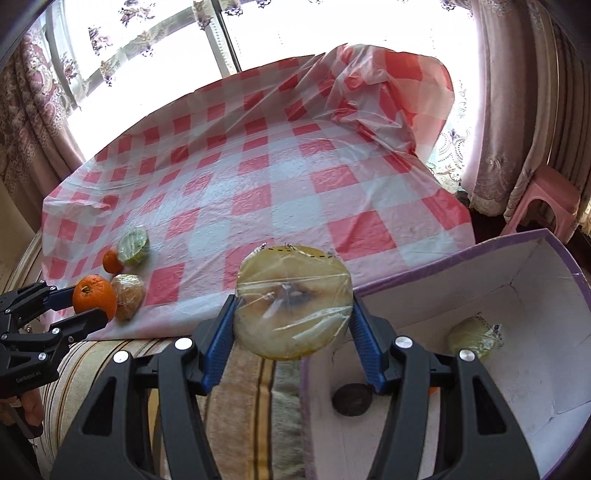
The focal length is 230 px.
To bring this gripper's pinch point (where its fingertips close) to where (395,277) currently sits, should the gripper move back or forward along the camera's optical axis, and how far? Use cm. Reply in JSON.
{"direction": "forward", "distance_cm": 3.9}

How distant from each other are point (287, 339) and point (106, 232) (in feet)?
1.771

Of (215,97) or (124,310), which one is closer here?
(124,310)

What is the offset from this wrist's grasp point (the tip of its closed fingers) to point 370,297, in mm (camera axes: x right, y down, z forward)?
(62, 9, 49)

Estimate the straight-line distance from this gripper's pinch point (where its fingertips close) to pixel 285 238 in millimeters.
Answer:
113

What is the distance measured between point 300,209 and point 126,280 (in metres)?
0.230

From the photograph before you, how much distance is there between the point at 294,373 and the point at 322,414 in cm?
4.6

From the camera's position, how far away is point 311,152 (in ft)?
1.167

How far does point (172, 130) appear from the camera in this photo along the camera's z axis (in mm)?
550

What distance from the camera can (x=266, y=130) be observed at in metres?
0.502

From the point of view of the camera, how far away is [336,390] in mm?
195

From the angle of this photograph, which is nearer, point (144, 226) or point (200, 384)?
point (200, 384)

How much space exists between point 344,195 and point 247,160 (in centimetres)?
22.5

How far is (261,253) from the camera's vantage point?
12.2cm

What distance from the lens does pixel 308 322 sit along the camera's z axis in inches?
3.87

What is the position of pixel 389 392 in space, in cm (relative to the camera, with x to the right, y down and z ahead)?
(3.3, 5.2, 6.1)

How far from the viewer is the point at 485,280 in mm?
198

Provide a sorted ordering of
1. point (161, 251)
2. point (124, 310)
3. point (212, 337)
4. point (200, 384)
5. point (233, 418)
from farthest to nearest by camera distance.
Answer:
point (161, 251) > point (124, 310) > point (233, 418) > point (212, 337) > point (200, 384)

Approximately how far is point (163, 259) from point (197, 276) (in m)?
0.078

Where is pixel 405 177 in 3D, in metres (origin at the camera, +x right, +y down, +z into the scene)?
(0.140, -0.082, 0.255)

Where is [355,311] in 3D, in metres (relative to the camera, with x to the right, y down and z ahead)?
(0.029, 0.032, 0.101)

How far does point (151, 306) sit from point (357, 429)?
262 millimetres

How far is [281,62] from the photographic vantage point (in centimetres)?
48.8

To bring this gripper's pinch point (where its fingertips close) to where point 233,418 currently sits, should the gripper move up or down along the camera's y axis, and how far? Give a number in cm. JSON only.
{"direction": "down", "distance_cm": 8.8}

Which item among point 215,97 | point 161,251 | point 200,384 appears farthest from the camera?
point 215,97

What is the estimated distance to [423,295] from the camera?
0.637ft

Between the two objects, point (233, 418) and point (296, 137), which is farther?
point (296, 137)
